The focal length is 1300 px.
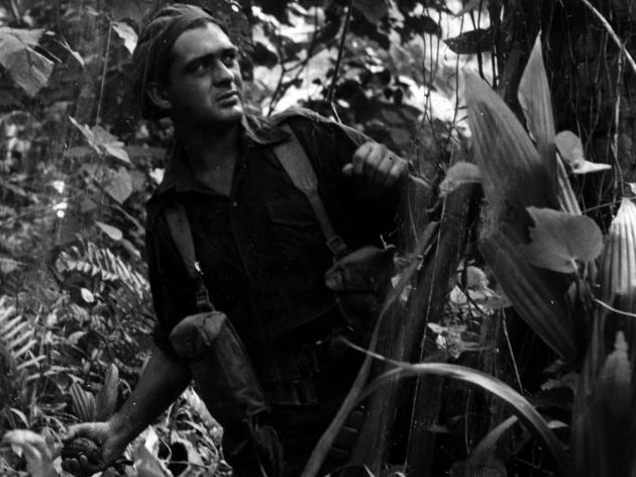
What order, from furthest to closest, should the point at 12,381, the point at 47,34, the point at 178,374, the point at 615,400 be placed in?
the point at 47,34
the point at 12,381
the point at 178,374
the point at 615,400

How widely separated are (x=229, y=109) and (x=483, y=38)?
41.1 inches

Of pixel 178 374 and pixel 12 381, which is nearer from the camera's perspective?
pixel 178 374

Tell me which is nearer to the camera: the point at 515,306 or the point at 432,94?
the point at 515,306

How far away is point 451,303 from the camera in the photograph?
443 cm

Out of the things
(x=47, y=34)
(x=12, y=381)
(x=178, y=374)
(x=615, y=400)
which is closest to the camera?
(x=615, y=400)

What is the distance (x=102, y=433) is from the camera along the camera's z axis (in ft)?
13.3

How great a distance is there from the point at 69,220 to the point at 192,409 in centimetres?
139

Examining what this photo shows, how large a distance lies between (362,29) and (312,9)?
124 centimetres

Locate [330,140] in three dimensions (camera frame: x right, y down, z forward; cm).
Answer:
(4, -29, 387)

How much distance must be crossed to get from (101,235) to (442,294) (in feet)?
10.1

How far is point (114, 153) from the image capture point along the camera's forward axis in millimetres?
5680

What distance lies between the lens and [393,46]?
7.91m

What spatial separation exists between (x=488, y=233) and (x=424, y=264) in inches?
8.5

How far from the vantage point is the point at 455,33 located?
4969 millimetres

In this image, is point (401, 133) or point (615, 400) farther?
point (401, 133)

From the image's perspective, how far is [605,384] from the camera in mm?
3115

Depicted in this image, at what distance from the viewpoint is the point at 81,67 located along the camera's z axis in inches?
249

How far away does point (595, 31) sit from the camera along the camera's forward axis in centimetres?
407

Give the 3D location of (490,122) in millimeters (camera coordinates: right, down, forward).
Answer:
(446, -299, 3367)

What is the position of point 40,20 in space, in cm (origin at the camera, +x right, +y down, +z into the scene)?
(-155, -121, 725)

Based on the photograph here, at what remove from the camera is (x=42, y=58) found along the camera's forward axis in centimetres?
526

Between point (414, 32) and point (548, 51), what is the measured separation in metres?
2.91
